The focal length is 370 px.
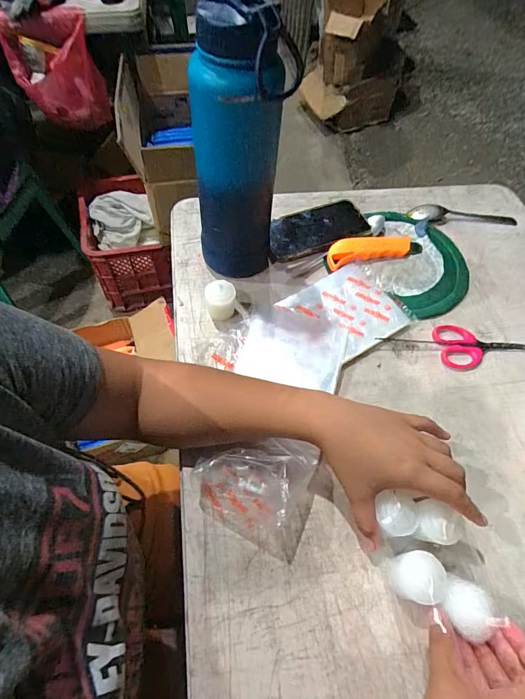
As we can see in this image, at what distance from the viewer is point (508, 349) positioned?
0.482 m

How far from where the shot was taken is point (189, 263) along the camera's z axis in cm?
52.3

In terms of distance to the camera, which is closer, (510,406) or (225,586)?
(225,586)

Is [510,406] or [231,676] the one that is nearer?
[231,676]

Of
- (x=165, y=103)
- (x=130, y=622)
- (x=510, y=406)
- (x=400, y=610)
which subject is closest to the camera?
(x=130, y=622)

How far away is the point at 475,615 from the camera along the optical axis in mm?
292

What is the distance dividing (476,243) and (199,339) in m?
0.448

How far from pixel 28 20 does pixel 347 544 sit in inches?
51.54

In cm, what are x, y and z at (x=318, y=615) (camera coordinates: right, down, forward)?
(4.8, 23.1, 32.0)

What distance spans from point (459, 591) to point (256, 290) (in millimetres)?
381

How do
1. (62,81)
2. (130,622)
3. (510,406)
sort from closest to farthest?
(130,622) → (510,406) → (62,81)

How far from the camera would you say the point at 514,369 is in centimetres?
46.7

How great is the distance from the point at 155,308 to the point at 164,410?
0.735 metres

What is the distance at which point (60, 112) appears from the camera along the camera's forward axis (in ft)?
3.453

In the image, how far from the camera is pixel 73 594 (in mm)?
236

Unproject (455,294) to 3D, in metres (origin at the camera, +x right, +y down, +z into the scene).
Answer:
(0.262, -0.076, 0.521)

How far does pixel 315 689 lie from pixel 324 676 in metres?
0.011

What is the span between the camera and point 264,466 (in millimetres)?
348

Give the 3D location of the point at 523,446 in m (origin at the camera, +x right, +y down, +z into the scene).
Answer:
(0.281, 0.105, 0.412)

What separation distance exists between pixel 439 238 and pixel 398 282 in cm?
12.2

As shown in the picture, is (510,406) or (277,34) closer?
(277,34)

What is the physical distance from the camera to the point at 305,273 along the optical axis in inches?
20.53

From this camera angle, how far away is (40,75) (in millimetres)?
971
